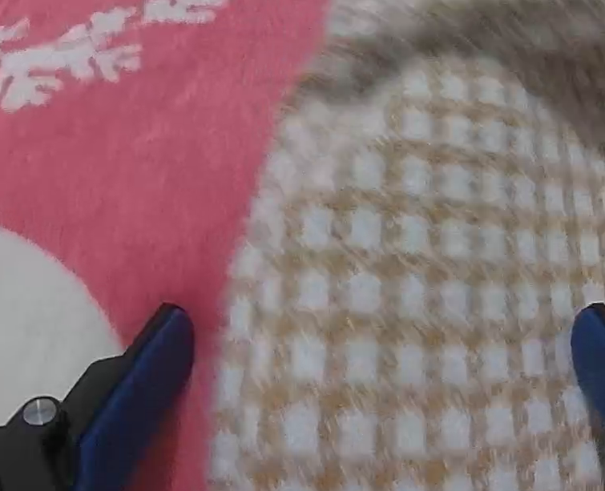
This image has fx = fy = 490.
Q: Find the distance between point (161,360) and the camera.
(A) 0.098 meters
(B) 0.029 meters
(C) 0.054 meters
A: (A)
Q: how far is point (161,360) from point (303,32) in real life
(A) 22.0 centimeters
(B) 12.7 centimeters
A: (B)
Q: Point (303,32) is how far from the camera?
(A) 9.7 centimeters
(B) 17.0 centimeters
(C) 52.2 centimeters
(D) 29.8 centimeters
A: (B)
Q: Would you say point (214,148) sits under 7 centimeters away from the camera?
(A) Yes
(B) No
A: (B)
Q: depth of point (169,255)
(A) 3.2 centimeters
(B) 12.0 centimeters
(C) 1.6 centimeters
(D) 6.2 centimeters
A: (B)
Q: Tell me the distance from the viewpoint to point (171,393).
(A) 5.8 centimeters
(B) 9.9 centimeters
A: (B)
